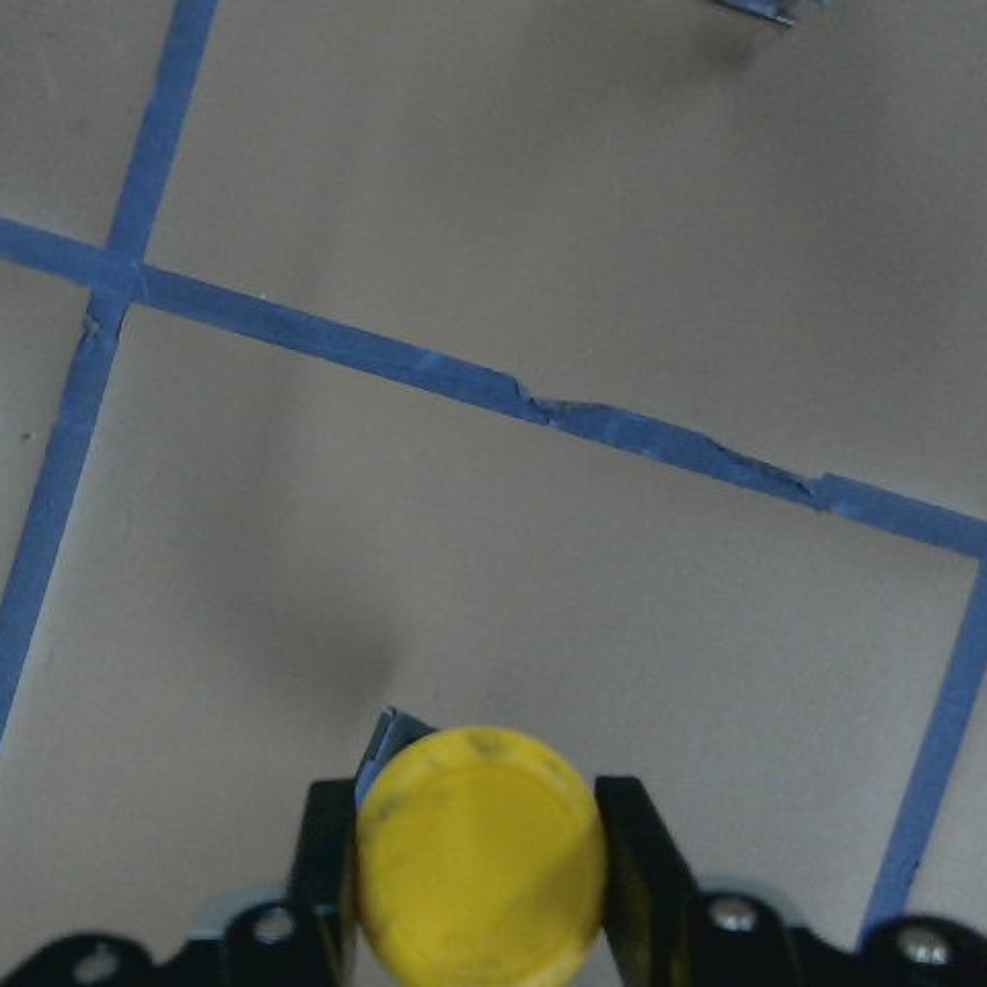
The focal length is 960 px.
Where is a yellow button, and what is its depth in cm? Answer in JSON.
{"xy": [478, 823], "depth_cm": 14.3}
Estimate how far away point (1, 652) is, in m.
0.24
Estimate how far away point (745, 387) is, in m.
0.24
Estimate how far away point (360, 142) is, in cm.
24.1
